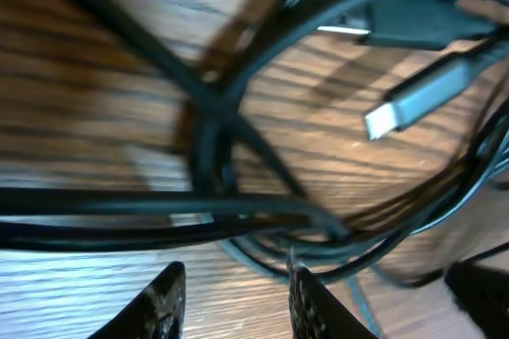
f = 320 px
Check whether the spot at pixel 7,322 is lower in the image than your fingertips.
yes

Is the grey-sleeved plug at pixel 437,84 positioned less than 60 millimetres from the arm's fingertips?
no

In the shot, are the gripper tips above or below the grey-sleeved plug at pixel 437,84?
below

